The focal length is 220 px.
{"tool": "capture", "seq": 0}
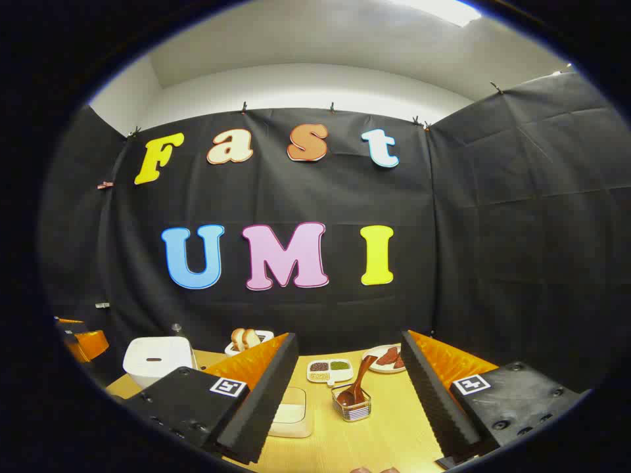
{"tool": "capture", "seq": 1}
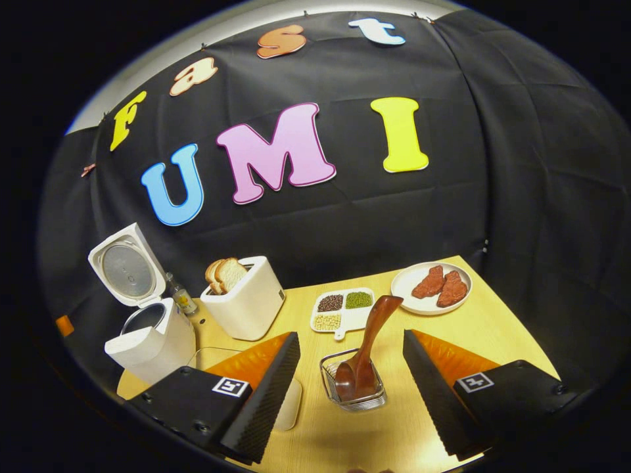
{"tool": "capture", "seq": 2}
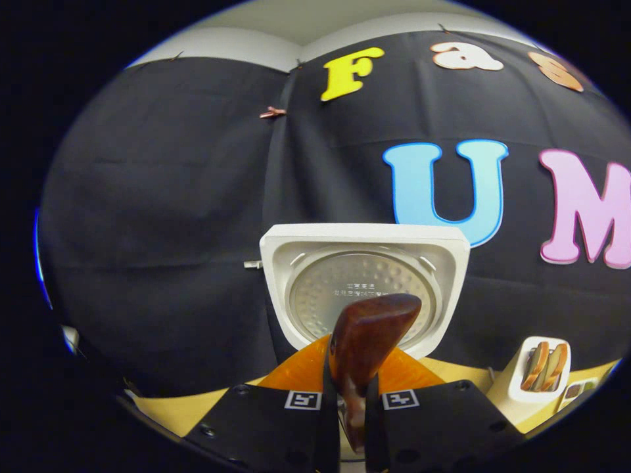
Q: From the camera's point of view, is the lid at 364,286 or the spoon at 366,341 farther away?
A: Looks like the lid.
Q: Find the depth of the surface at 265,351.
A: 90.6 cm from the camera.
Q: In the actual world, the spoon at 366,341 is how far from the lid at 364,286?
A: 17.2 cm
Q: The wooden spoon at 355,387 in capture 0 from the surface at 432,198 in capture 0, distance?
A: approx 112.4 cm
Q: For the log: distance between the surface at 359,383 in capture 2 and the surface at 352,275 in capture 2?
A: They're about 16.5 cm apart.
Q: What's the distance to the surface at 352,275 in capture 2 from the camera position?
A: Close to 23.1 cm.
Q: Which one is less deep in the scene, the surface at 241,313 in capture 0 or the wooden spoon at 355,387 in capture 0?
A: The wooden spoon at 355,387 in capture 0, I think.
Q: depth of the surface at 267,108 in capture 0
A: That's 96.2 cm.
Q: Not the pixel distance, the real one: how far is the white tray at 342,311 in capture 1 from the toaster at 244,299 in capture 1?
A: Estimated: 23.1 cm.
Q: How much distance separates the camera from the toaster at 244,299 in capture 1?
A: I'd say 44.4 cm.
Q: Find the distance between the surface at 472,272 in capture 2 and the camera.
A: The surface at 472,272 in capture 2 sits about 39.5 cm away.
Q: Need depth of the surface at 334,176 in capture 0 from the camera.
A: I'd estimate 100.6 cm.
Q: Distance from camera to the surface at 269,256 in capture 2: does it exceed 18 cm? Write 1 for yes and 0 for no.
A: 1
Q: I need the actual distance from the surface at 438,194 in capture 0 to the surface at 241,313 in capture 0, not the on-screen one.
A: Straight line: 123.9 cm.
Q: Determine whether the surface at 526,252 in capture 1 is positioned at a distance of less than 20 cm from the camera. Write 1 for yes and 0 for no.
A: 0
